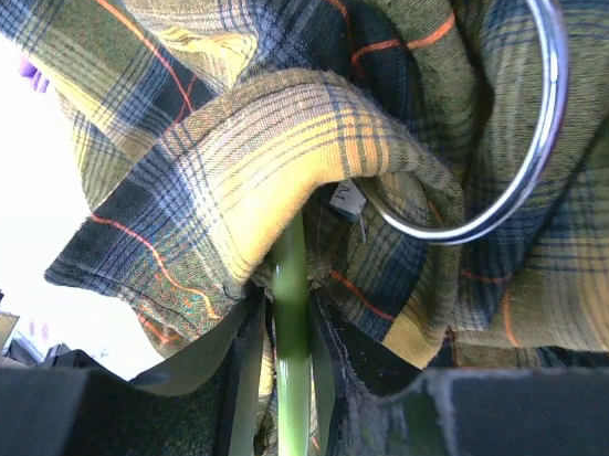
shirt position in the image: (264, 157)
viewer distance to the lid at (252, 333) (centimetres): not found
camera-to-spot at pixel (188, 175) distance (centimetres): 10.9
